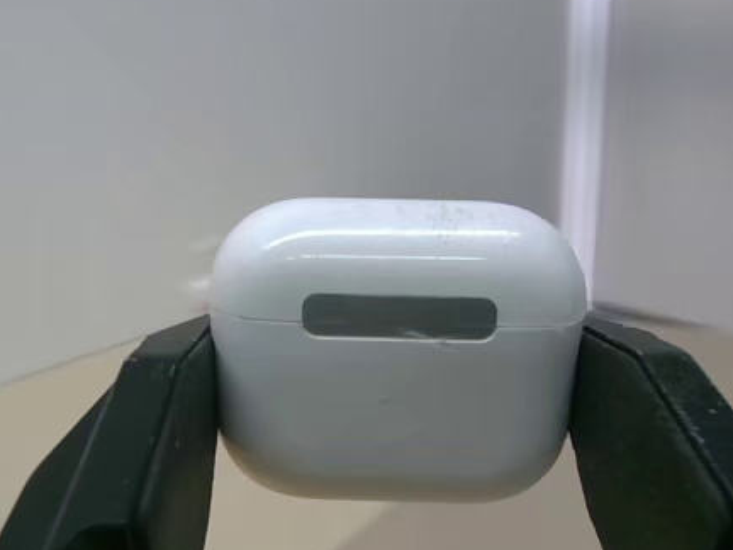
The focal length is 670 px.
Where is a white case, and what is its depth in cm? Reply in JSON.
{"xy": [397, 338], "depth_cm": 8.4}
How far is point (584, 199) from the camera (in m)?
1.072
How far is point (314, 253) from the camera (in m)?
0.083
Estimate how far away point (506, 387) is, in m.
0.085
